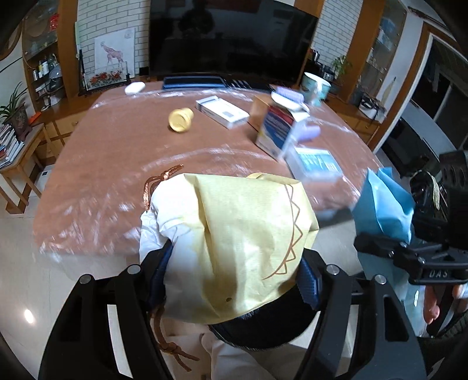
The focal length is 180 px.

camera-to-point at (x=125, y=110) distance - 300 mm
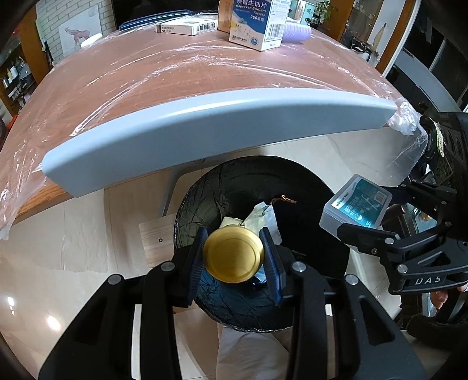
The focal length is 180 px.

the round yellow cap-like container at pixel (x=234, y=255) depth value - 94 mm
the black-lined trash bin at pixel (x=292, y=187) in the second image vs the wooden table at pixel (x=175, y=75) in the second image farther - the black-lined trash bin
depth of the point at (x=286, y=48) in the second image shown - 165 mm
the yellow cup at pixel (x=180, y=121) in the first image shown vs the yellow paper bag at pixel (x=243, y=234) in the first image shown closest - the yellow paper bag
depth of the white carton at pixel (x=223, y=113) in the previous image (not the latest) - 296 mm
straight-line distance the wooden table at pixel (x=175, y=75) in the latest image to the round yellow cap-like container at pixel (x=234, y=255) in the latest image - 133 mm
